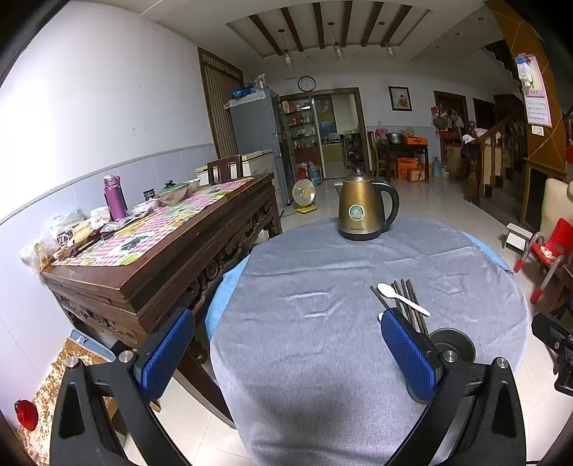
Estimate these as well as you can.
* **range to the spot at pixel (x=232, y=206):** 27.2 in
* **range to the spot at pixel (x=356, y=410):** 9.6 in
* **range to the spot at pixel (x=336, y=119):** 166.2 in
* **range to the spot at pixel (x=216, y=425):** 28.2 in
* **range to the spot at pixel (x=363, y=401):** 10.0 in
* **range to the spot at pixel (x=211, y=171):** 63.5 in
